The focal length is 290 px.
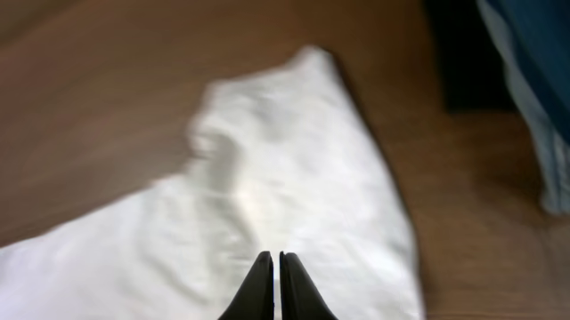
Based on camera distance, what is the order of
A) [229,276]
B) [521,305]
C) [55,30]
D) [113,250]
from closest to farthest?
[521,305], [229,276], [113,250], [55,30]

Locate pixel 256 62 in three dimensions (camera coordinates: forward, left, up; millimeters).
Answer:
(211, 19, 71)

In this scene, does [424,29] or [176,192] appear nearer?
[424,29]

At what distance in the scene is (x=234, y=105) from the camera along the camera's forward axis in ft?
0.71

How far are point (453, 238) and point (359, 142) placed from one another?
79mm

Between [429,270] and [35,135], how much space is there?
36.9 cm

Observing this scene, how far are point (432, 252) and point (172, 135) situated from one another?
20.4 cm

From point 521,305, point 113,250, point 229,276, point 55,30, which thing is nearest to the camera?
point 521,305

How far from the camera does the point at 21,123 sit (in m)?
0.30

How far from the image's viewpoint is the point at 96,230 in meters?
0.26

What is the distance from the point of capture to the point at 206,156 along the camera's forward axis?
0.22 meters

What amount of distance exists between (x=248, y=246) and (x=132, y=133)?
14.1 cm

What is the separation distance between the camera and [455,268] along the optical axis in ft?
0.55

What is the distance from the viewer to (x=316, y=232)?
7.68 inches

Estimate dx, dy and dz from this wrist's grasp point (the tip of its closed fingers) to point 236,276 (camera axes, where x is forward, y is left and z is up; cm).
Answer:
(11.9, 3.4, -5.2)

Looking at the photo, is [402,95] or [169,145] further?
[169,145]

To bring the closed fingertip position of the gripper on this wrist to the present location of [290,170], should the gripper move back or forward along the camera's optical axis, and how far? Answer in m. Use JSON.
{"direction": "forward", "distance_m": 0.107}

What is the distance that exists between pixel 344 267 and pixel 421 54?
0.469ft

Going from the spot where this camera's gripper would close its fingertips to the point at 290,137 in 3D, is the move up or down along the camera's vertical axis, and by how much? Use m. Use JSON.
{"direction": "up", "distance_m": 0.050}

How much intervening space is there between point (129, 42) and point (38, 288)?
0.843 feet

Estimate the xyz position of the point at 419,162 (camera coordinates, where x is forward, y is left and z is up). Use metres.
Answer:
(0.176, -0.083, -0.002)

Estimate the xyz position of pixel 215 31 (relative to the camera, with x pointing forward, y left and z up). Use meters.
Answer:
(0.223, 0.051, 0.099)

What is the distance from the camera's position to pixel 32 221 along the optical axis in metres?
0.29

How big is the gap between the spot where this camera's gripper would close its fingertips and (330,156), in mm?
110

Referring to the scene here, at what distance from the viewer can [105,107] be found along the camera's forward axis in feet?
0.85

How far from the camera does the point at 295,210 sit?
7.89 inches

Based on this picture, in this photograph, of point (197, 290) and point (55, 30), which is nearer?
point (197, 290)
